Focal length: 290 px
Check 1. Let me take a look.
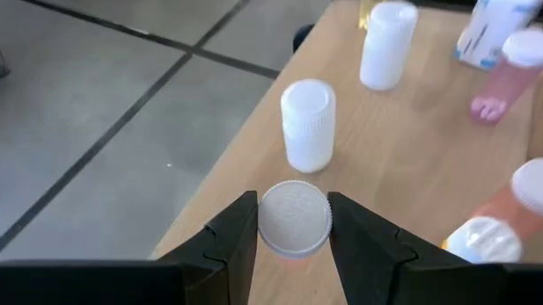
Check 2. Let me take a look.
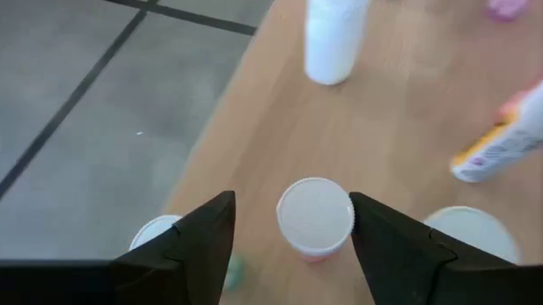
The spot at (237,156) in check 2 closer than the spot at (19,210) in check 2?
yes
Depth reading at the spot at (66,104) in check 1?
5.9 ft
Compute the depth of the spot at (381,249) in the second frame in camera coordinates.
0.3 ft
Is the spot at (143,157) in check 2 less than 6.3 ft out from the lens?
yes
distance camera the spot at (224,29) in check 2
5.3 ft
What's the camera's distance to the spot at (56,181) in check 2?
4.3 ft
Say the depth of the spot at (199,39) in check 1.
6.6 ft
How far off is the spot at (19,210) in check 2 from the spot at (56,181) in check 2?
0.6 ft
